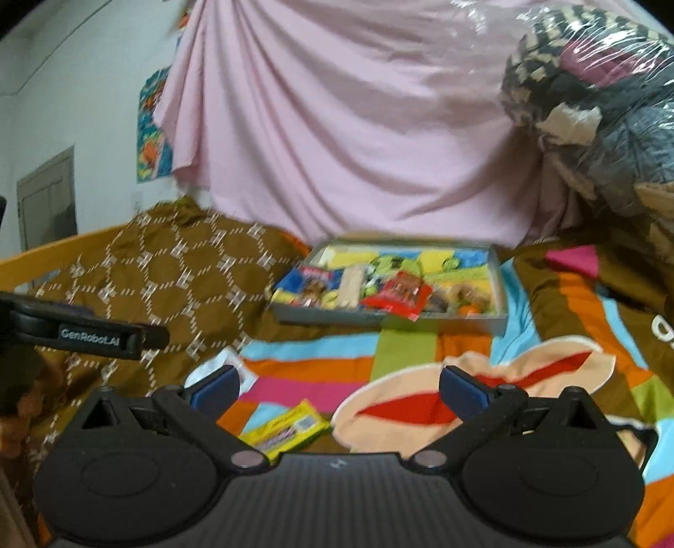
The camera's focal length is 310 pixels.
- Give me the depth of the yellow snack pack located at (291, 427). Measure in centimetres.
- It's roughly 32.5 cm from the lens.
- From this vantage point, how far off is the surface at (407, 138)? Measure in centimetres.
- The surface at (407, 138) sits about 60.0 cm away.
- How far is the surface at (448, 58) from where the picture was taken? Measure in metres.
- That's 0.486 m.
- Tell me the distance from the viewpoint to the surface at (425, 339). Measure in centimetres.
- Around 40.9 cm.
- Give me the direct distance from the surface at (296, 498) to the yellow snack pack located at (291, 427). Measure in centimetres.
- roughly 30.7 cm
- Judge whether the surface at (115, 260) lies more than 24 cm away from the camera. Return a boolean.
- True
